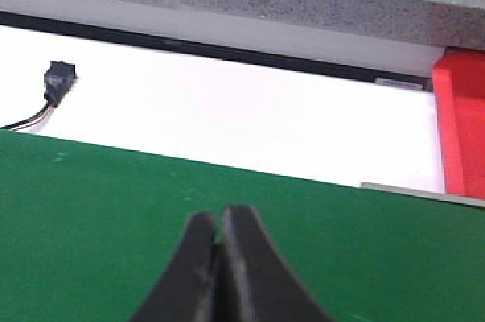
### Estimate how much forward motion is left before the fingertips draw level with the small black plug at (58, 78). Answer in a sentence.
In the gripper's forward direction, the gap from the tips to the small black plug at (58, 78) measures 0.383 meters.

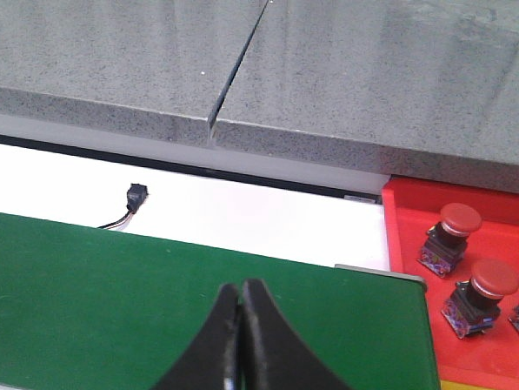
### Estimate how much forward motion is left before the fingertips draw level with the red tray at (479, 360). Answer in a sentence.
In the gripper's forward direction, the gap from the tips to the red tray at (479, 360) measures 0.216 meters.

